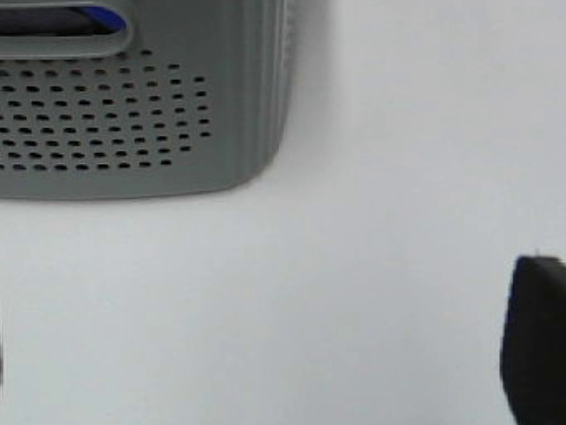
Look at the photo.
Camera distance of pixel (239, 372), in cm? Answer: 38.3 centimeters
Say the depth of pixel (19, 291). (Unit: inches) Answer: 15.9 inches
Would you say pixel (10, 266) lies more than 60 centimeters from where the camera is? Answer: nope
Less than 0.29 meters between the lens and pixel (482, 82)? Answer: nope
